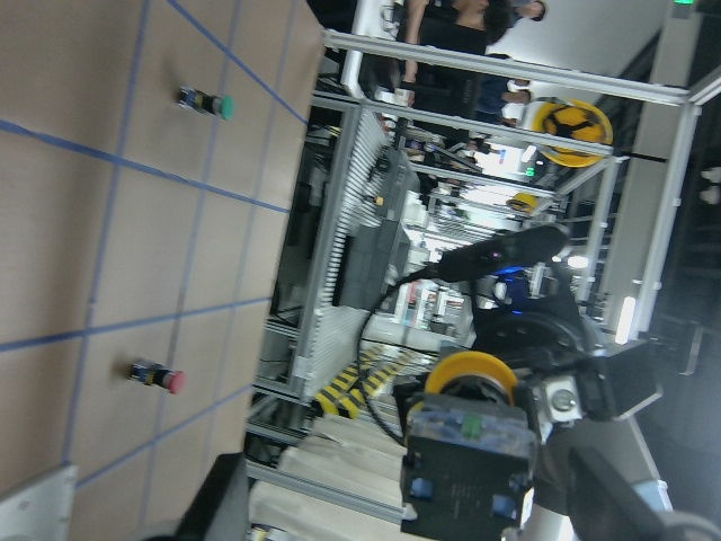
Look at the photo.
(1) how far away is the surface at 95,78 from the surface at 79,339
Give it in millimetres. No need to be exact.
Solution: ~346 millimetres.
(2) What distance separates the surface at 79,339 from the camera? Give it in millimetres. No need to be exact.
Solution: ~720 millimetres.
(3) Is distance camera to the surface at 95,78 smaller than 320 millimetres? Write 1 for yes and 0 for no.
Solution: 0
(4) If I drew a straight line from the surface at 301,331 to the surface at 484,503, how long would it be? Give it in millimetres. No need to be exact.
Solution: ~1840 millimetres.
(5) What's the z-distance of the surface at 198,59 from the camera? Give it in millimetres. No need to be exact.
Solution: ~841 millimetres.
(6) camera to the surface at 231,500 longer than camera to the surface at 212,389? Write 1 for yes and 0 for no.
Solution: 0
